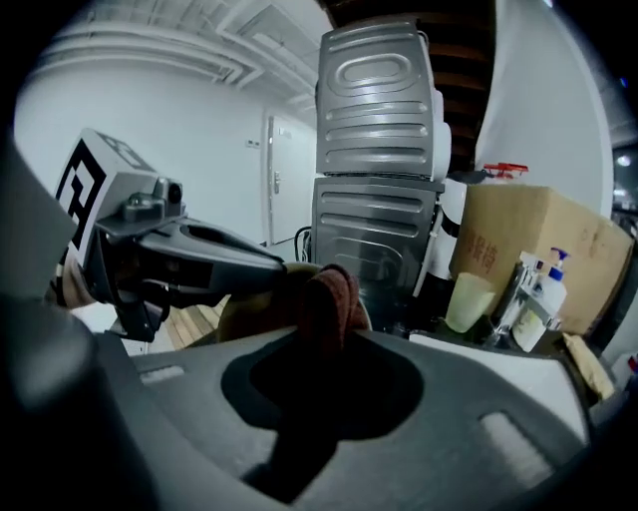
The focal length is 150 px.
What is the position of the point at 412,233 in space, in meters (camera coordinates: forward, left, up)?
(0.518, -0.337, 0.070)

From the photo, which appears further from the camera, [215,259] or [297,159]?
[297,159]

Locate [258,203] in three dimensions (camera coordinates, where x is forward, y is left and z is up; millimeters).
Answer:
(2043, 927, 707)

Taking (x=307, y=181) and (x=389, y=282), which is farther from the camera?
(x=307, y=181)

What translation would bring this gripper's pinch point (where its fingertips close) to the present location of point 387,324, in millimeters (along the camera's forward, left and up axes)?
(152, -130, -86)

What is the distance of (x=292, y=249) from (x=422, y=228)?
203.7 centimetres

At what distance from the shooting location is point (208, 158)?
1.292 m

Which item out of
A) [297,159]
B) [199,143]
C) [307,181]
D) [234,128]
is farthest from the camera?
[307,181]

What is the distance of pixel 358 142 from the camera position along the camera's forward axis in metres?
0.506

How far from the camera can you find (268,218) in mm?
2237

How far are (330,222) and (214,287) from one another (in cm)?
62.1

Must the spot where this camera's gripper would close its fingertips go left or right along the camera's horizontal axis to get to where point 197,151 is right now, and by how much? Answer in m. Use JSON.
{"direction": "left", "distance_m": 1.326}

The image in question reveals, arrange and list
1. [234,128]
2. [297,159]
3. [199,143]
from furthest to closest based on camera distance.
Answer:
[297,159], [234,128], [199,143]

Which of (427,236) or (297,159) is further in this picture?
(297,159)

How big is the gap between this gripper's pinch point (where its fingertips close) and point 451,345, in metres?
0.286

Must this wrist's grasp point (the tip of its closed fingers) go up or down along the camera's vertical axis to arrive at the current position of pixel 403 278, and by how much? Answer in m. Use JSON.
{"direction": "down", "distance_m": 0.061}

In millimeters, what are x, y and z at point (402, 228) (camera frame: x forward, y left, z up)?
(531, -302, 90)

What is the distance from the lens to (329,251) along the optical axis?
2.378 ft

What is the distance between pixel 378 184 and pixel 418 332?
500 millimetres

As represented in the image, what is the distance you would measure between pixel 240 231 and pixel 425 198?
2070 millimetres

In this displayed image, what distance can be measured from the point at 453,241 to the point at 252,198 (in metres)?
2.271

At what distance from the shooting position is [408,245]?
0.537 metres

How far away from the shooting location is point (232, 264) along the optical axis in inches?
3.51

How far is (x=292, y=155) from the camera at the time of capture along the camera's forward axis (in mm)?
2275

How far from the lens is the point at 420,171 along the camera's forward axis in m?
0.438

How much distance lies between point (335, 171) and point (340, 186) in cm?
6.8

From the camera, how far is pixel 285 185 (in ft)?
7.636
